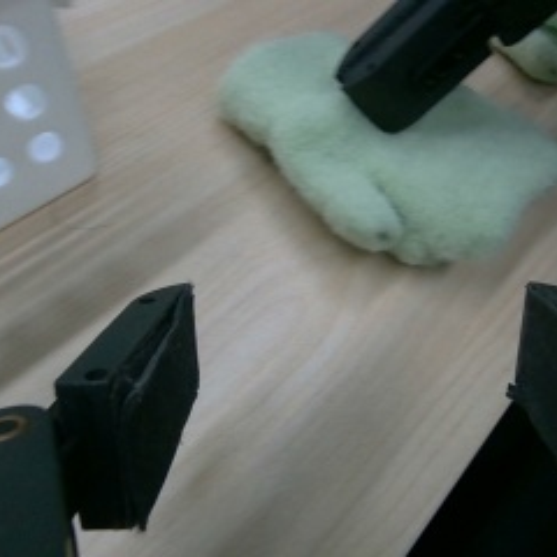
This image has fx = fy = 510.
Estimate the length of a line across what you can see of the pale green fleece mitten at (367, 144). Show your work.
Real size: about 10.7 cm
Endpoints: (227, 75), (516, 219)
Size in pixels = sqrt((516 - 227)^2 + (219 - 75)^2) = 323 px
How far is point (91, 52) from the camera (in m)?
0.196
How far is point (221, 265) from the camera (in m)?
0.151
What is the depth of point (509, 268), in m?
0.165
